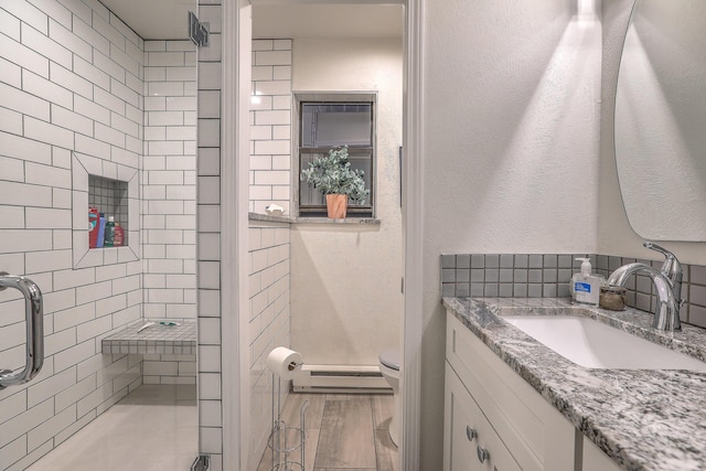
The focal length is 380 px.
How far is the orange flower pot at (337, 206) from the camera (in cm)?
280.1
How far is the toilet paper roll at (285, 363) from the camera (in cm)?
167.0
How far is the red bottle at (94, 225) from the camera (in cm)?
116.9
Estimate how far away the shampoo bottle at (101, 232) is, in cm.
120.2
